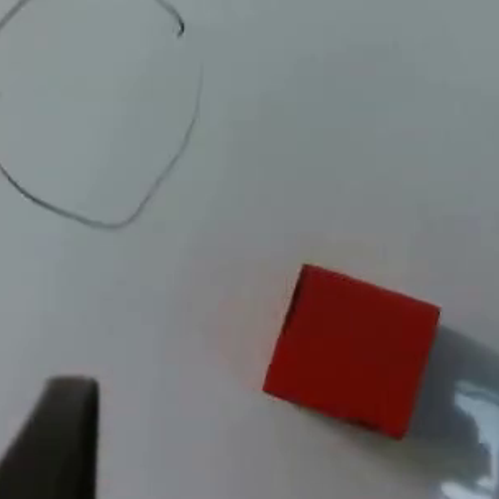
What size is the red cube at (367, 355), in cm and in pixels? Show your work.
Physical size ≈ 4.8 cm
Opposite edges: (282, 327), (421, 373)
Size in the image = √((421 - 282)² + (373 - 327)²) = 146 px
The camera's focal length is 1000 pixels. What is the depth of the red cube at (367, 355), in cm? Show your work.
Depth = focal length × physical size / size in the image = 1000 × 4.8 / 146 = 32.9 cm
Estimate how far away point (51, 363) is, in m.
0.414
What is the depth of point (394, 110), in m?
0.412
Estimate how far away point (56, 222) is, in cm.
42.8
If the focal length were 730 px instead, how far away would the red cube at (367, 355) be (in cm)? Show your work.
Depth = focal length × physical size / size in the image = 730 × 4.8 / 146 = 24.0 cm
